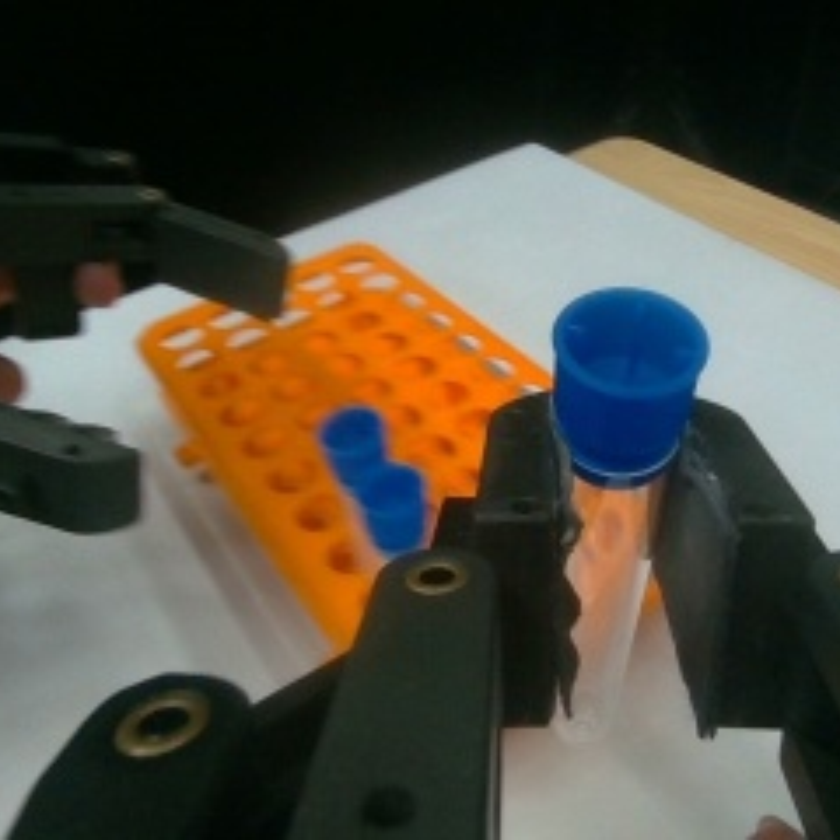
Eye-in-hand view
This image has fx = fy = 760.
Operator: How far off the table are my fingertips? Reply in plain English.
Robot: The tips are 16.4 cm up.
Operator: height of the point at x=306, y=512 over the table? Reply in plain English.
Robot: It's 4.7 cm up.
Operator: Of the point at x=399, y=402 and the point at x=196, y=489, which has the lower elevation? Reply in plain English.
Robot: The point at x=196, y=489 is lower.
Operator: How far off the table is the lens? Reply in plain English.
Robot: It's 24.6 cm up.
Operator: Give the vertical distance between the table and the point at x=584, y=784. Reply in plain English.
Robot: Its height is 0.0 cm.
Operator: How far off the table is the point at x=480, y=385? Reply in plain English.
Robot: It's 4.8 cm up.
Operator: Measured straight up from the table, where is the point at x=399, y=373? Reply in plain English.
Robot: Its height is 4.6 cm.
